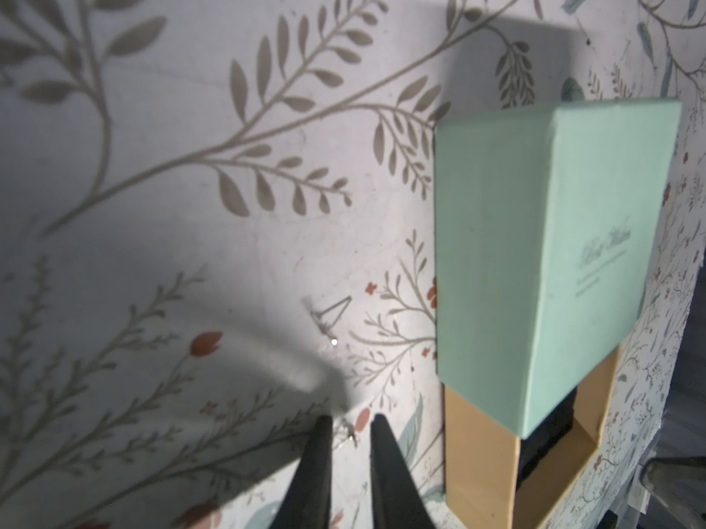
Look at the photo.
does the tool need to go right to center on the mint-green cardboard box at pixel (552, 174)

Yes

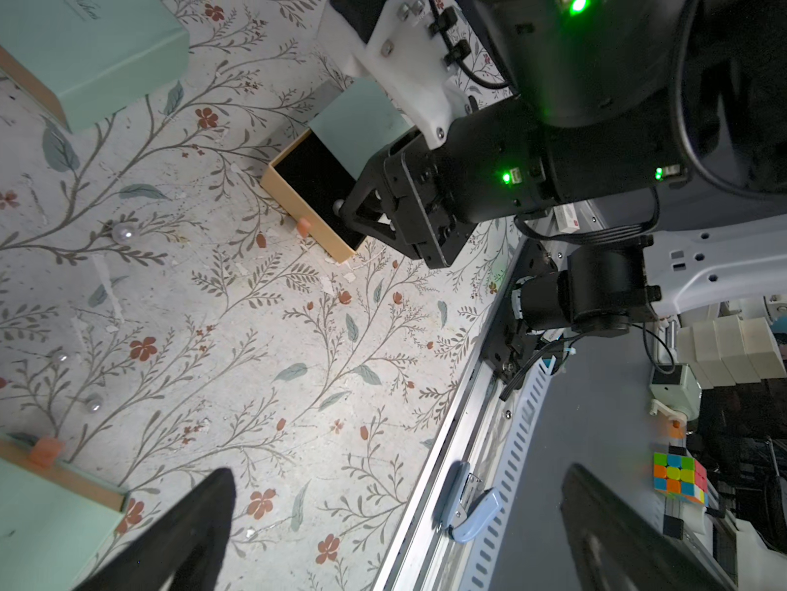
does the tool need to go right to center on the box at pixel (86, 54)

No

